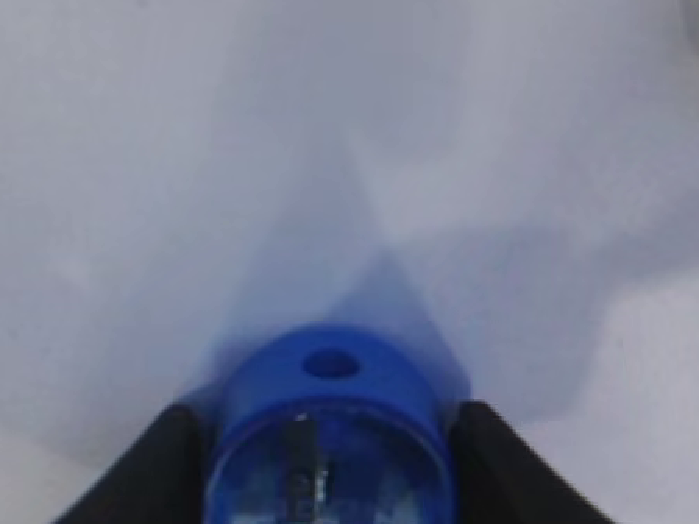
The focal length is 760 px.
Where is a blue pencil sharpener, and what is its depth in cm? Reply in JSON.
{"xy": [331, 482], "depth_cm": 10.3}
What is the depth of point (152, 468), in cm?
9.6
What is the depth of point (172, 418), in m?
0.112
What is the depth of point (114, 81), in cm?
9.7
